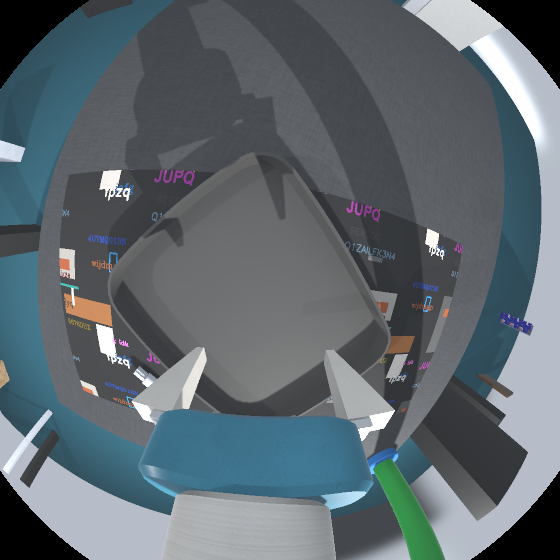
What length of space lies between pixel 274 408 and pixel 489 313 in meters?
2.55

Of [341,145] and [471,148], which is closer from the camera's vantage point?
[341,145]

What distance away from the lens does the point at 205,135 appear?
0.541 feet

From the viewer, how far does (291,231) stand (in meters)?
0.20

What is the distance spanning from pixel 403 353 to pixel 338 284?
161 mm

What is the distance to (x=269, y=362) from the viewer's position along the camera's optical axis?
0.22m

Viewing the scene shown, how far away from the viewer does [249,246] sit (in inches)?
7.55

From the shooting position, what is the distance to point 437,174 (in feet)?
0.69

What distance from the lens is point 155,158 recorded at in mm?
161

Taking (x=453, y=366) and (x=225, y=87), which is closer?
(x=225, y=87)

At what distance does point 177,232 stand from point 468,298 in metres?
0.44

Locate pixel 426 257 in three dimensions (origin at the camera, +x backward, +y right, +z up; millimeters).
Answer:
(-230, 192, 30)

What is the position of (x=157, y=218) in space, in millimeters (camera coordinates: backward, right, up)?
(-175, -119, 60)

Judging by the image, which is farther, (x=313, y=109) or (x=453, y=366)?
(x=453, y=366)

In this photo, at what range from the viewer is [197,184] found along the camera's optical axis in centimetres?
17.5

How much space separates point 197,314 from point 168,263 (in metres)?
0.06

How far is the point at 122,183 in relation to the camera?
0.524 ft
